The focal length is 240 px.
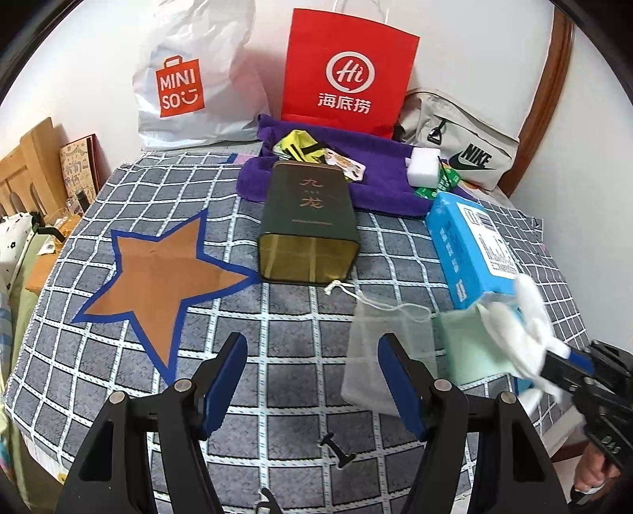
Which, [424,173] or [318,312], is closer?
[318,312]

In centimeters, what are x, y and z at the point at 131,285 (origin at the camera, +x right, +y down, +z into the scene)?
(-17.5, 1.1, 18.7)

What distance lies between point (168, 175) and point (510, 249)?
0.579m

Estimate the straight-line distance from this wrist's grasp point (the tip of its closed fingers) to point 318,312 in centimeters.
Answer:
7.6

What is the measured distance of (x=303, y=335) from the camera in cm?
19.2

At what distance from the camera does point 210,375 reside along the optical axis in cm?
7.9

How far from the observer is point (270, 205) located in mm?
192

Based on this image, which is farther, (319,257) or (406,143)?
(406,143)

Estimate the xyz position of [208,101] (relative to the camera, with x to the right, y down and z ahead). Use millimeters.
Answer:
(-158, -265, 276)

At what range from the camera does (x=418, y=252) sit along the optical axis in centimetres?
27.7

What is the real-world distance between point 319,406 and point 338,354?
45mm

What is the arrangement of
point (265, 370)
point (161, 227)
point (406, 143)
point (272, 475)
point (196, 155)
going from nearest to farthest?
point (272, 475)
point (265, 370)
point (161, 227)
point (196, 155)
point (406, 143)

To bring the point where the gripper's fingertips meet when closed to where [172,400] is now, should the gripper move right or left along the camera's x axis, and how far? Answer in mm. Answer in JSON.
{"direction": "left", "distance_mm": 46}

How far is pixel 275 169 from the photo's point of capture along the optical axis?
0.230 meters

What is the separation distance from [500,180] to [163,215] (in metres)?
0.909

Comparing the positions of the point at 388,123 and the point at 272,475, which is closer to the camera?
the point at 272,475

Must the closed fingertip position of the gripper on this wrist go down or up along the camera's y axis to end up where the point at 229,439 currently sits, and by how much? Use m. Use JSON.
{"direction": "down", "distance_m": 0.079}

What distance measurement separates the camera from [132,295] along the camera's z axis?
182mm

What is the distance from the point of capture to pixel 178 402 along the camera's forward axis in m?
0.062

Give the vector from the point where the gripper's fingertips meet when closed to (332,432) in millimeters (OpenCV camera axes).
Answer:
(15, 78, 17)

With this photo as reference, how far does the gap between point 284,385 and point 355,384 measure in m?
0.054

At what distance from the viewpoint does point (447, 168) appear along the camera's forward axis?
1.180 ft

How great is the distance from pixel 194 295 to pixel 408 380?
0.184 meters

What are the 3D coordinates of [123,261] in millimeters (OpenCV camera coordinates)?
(-199, -13, 199)

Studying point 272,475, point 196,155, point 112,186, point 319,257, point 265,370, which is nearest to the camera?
point 272,475

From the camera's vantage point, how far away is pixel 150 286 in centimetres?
19.2

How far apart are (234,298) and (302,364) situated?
81 mm
